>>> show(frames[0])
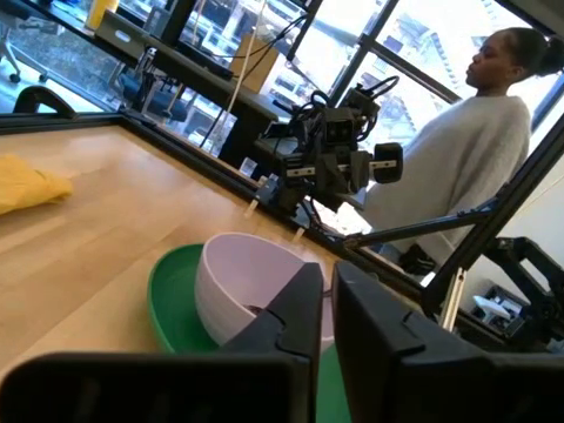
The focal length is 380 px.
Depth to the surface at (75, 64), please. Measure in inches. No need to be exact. approximately 118 in
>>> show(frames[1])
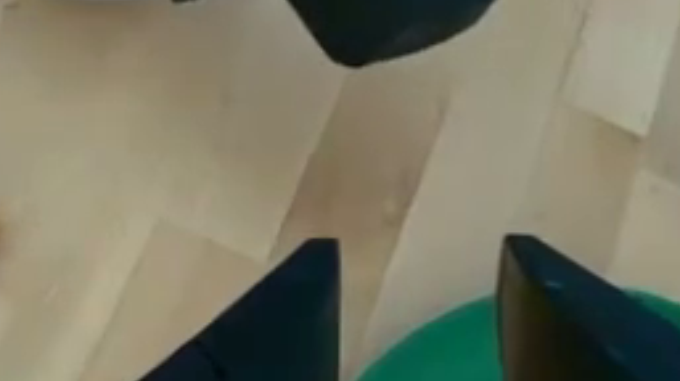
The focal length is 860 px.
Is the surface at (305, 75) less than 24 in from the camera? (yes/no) yes
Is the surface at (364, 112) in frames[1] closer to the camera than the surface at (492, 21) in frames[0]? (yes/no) yes
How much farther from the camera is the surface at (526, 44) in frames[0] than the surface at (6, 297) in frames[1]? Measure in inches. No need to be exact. 32 in
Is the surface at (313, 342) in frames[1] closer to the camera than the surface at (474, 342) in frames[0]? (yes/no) yes
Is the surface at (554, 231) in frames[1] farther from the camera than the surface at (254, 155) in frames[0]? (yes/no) no
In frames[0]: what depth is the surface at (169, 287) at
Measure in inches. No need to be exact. approximately 14 in
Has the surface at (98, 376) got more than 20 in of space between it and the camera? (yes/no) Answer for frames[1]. no
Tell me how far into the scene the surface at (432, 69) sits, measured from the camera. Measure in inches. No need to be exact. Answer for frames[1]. approximately 15 in
